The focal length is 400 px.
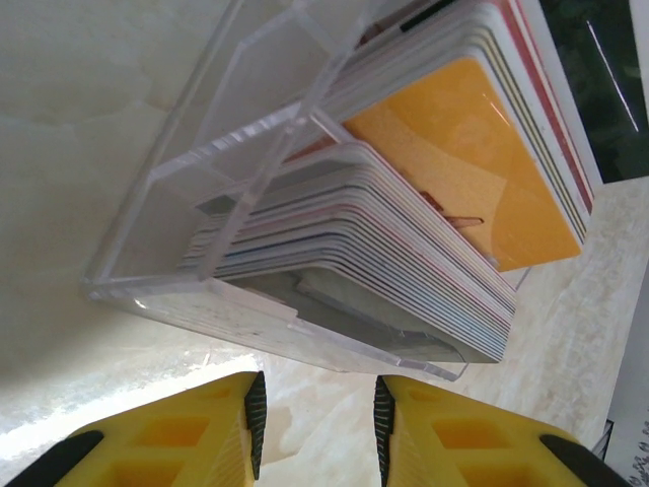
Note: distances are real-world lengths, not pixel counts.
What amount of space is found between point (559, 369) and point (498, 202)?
0.34 m

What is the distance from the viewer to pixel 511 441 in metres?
0.06

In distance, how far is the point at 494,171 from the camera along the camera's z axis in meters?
0.09

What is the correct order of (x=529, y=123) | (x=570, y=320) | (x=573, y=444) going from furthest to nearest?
(x=570, y=320), (x=529, y=123), (x=573, y=444)

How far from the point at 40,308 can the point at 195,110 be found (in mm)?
61

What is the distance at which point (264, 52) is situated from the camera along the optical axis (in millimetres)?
112

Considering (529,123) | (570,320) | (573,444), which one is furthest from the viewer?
(570,320)

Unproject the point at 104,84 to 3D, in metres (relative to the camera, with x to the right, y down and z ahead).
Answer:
(-0.048, -0.037, 0.089)

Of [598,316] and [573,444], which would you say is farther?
[598,316]

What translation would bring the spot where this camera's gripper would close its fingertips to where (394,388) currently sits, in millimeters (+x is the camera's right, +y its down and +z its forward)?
(15, -5, -12)

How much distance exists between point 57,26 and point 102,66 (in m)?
0.01

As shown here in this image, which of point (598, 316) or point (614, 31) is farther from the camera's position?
point (598, 316)

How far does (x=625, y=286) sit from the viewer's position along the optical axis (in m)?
0.46

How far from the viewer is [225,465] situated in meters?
0.06

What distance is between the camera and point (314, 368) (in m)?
0.15

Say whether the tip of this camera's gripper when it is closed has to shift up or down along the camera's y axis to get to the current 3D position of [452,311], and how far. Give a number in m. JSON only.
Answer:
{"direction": "up", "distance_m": 0.018}

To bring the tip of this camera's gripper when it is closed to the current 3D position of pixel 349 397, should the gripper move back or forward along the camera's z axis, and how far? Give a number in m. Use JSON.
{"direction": "forward", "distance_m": 0.078}

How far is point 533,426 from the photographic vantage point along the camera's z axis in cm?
6.6

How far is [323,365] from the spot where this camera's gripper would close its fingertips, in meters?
0.06

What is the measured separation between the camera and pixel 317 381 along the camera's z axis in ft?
0.51

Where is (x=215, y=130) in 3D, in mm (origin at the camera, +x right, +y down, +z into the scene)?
(-28, -32, 108)

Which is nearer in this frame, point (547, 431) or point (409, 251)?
point (547, 431)

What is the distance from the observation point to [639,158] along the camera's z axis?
111mm

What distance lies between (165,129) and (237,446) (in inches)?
2.97

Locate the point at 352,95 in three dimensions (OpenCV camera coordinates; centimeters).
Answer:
(0.7, -3.2, 8.5)

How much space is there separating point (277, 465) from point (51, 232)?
116 mm

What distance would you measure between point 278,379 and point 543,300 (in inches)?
9.39
